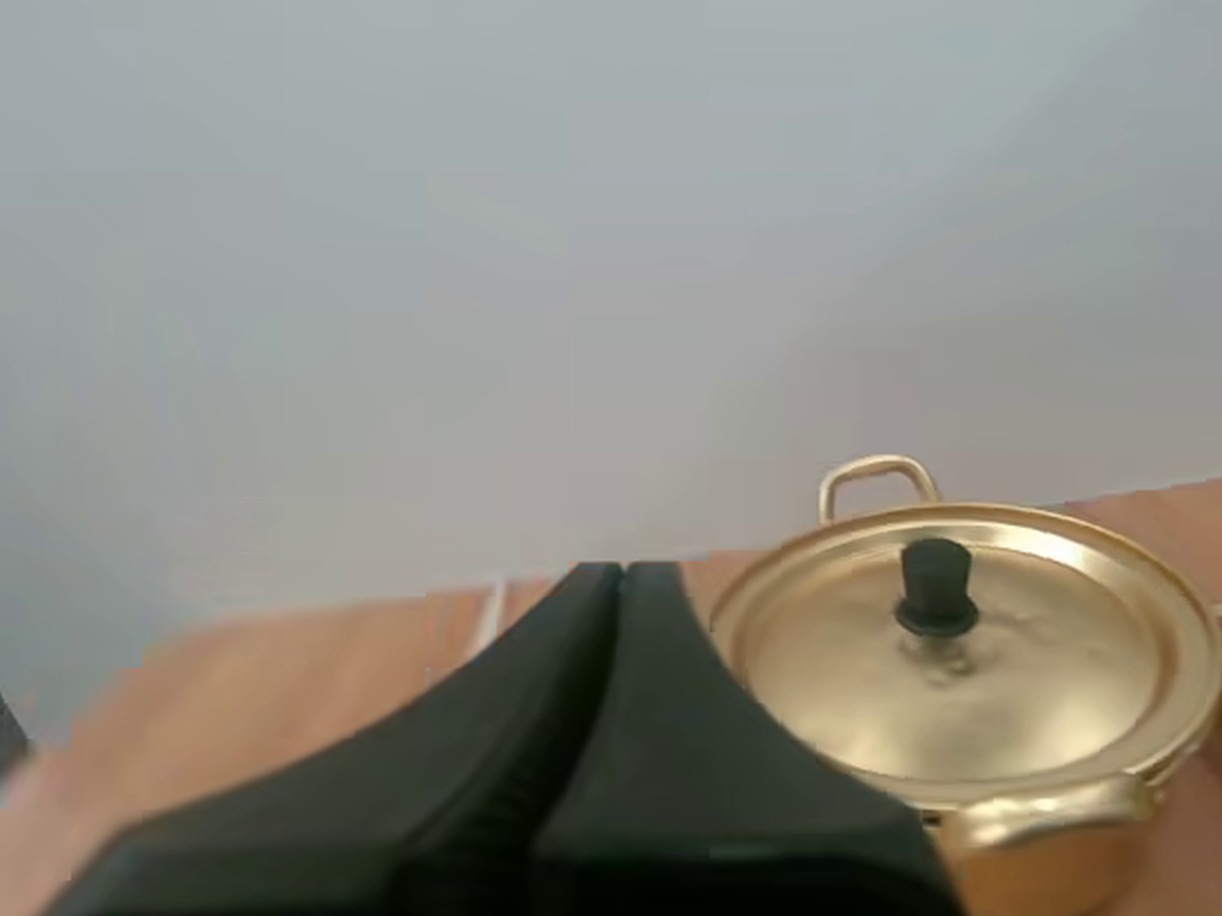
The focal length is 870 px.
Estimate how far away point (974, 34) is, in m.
0.421
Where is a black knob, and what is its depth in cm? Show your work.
Location: (934, 608)
Edge pixels: (935, 634), (942, 539)
Size in pixels = √((942 − 935)² + (634 − 539)²) = 95 px
True size ≈ 3.2 cm
Depth = focal length × true size ÷ size in pixels = 870 × 3.2 ÷ 95 = 29.3 cm
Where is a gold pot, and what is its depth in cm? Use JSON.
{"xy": [1003, 664], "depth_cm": 27.3}
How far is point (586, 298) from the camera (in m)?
0.463
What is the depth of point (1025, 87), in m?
0.431
